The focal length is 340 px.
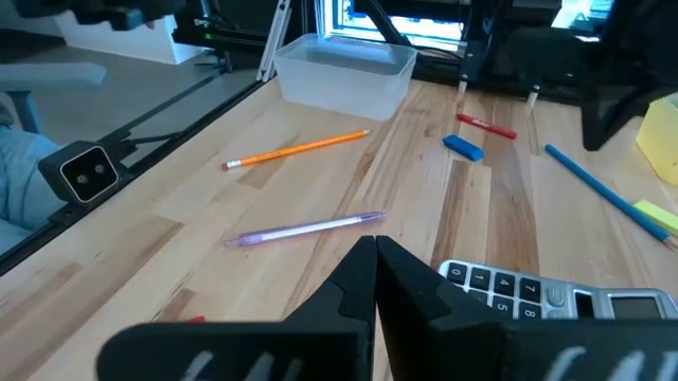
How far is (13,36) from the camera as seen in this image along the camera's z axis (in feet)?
9.88

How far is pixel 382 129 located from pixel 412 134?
4.0cm

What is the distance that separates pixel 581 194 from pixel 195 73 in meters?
2.73

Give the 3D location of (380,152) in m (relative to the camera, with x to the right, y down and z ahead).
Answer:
(0.043, -0.046, 0.414)

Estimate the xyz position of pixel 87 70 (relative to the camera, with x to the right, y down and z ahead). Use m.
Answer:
(-0.562, -0.263, 0.739)

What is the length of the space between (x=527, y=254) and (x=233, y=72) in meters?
2.67

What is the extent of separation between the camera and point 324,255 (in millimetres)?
292

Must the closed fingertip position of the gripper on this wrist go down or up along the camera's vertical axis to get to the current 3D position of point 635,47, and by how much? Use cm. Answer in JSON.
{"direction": "up", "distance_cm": 12.4}

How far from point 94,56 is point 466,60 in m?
3.22

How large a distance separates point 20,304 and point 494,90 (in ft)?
2.02

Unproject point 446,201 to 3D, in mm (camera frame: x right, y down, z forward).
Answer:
(103, 11, 349)

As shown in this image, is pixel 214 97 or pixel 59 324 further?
pixel 214 97

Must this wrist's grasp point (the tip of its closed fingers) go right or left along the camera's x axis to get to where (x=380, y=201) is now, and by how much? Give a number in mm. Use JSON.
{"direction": "right", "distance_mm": 25}

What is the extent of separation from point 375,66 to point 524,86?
23.5 centimetres

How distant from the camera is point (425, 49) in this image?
24.54 inches

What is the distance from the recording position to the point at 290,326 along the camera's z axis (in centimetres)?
3.5

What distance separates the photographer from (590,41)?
0.839ft

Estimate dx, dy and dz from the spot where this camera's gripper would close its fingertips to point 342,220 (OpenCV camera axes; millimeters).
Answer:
(-13, 9, 207)

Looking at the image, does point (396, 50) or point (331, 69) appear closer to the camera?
point (331, 69)

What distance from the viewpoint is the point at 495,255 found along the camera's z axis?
0.30 metres

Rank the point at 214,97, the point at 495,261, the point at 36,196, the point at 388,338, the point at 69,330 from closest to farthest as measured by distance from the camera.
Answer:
1. the point at 388,338
2. the point at 69,330
3. the point at 495,261
4. the point at 36,196
5. the point at 214,97

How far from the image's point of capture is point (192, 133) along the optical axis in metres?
0.43

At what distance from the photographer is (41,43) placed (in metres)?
2.89

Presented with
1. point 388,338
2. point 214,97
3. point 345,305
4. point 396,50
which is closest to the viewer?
point 345,305

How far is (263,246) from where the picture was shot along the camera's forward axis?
0.975 feet

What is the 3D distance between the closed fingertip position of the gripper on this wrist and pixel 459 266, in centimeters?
18.1

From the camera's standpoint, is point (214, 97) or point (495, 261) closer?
point (495, 261)
